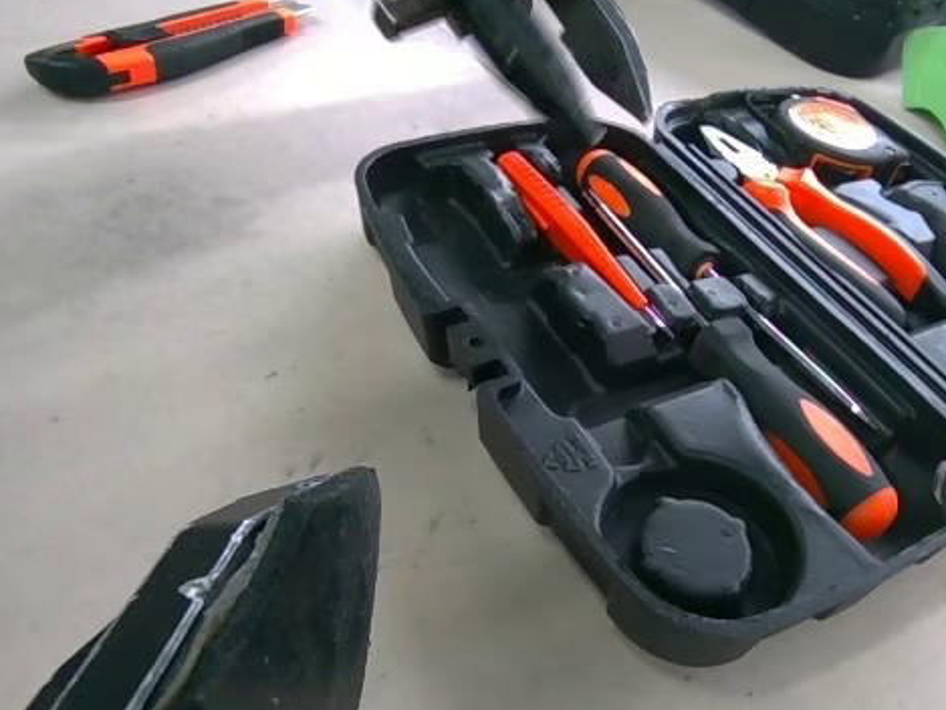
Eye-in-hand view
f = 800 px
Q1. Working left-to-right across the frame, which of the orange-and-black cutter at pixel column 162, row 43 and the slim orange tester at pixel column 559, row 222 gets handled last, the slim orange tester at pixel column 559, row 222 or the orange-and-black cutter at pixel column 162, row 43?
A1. The slim orange tester.

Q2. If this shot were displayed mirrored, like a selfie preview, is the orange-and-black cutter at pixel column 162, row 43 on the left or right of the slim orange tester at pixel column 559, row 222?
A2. Right.

